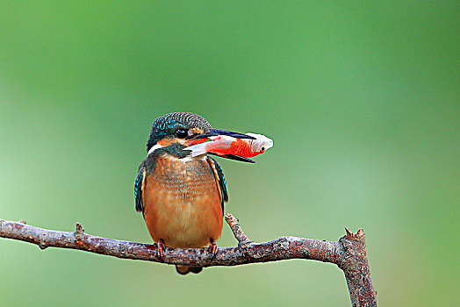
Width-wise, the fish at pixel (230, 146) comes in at 1.2cm.
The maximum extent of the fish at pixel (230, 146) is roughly 5.7cm.
